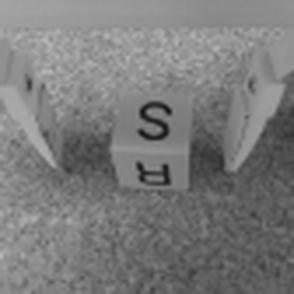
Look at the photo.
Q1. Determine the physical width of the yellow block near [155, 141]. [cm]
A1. 3.3

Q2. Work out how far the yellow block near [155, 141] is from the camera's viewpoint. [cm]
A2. 15.6

